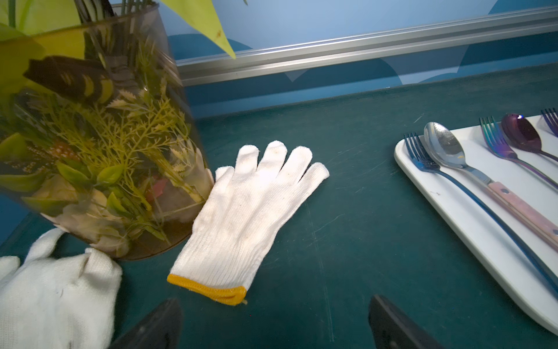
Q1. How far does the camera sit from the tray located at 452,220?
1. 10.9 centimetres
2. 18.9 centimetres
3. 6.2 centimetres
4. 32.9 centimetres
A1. 2

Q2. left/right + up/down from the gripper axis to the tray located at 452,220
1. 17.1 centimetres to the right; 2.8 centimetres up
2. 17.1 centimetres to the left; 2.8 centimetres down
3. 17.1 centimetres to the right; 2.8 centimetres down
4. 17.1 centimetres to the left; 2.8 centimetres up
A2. 3

